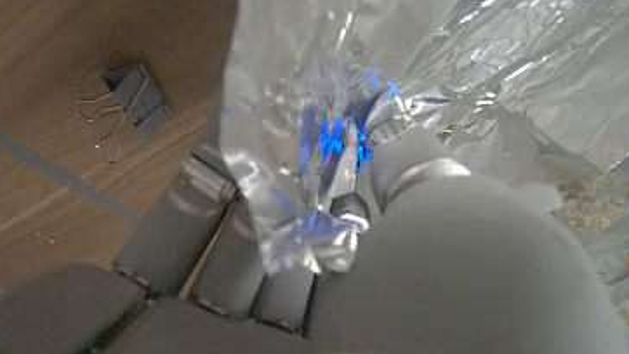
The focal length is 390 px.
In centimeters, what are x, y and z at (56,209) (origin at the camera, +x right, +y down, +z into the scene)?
(-27.5, 3.3, 39.8)

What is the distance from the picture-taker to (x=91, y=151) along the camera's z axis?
1.166 ft

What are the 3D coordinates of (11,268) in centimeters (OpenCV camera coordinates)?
(-37.6, 10.5, 45.2)

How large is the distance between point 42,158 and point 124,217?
10.7 cm

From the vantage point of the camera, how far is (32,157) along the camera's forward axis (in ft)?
1.130

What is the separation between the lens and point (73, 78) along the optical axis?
0.995 feet

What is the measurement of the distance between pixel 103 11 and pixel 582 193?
21.22 inches

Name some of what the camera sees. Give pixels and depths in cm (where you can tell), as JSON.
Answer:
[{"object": "binder clip", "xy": [132, 96], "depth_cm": 31.3}, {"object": "crumpled foil", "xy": [317, 172]}]

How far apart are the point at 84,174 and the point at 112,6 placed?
16.8 cm

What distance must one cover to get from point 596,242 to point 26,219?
2.097 feet

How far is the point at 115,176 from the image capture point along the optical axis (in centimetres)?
38.4

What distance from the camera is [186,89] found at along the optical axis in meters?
0.333

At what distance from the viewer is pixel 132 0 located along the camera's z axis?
276 millimetres

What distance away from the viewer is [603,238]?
45.7 centimetres

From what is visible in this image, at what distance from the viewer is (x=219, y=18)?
29.9 cm
